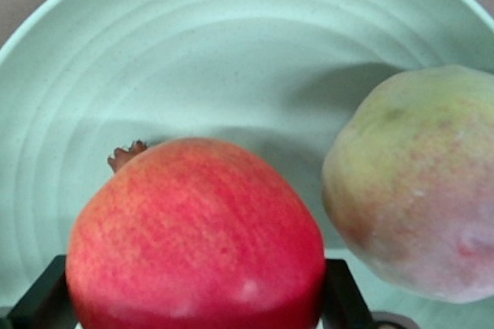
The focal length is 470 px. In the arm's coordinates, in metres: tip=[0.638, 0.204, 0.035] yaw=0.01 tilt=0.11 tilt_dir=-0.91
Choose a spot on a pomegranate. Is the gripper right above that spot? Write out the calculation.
Pomegranate: pixel (198, 252)
Where the gripper would land: (204, 272)
Offset right in the picture: about -0.002 m
Offset up in the picture: about 0.030 m
Picture right, in the arm's axes = (cos(yaw), sin(yaw)) = (cos(0.01), sin(0.01)) = (1.000, 0.010)
Picture up, in the arm's axes = (-sin(yaw), cos(yaw)) = (-0.010, 1.000)
Move = offset right * picture right + offset up * picture up = -0.002 * (1.000, 0.010) + 0.030 * (-0.010, 1.000) = (-0.002, 0.030) m
New position = tip + move = (0.638, 0.204) + (-0.002, 0.030) = (0.636, 0.234) m
Length of the move = sqrt((-0.002)^2 + 0.030^2) = 0.030 m
Lined up (within 0.02 m)? 0.030 >= 0.02, so no
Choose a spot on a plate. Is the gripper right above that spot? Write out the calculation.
Plate: pixel (210, 17)
Where the gripper would land: (204, 272)
Offset right in the picture: about 0.004 m
Offset up in the picture: about 0.088 m
Picture right, in the arm's axes = (cos(yaw), sin(yaw)) = (cos(0.01), sin(0.01)) = (1.000, 0.010)
Picture up, in the arm's axes = (-sin(yaw), cos(yaw)) = (-0.010, 1.000)
Move = offset right * picture right + offset up * picture up = 0.004 * (1.000, 0.010) + 0.088 * (-0.010, 1.000) = (0.003, 0.088) m
New position = tip + move = (0.638, 0.204) + (0.003, 0.088) = (0.641, 0.292) m
Length of the move = sqrt(0.003^2 + 0.088^2) = 0.088 m
Lined up (within 0.02 m)? 0.088 >= 0.02, so no
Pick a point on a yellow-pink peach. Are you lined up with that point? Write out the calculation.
Yellow-pink peach: pixel (456, 180)
Where the gripper would land: (204, 272)
Offset right in the picture: about 0.071 m
Offset up in the picture: about 0.043 m
Picture right, in the arm's axes = (cos(yaw), sin(yaw)) = (cos(0.01), sin(0.01)) = (1.000, 0.010)
Picture up, in the arm's axes = (-sin(yaw), cos(yaw)) = (-0.010, 1.000)
Move = offset right * picture right + offset up * picture up = 0.071 * (1.000, 0.010) + 0.043 * (-0.010, 1.000) = (0.071, 0.044) m
New position = tip + move = (0.638, 0.204) + (0.071, 0.044) = (0.709, 0.248) m
Length of the move = sqrt(0.071^2 + 0.044^2) = 0.084 m
Lined up (within 0.02 m)? 0.084 >= 0.02, so no
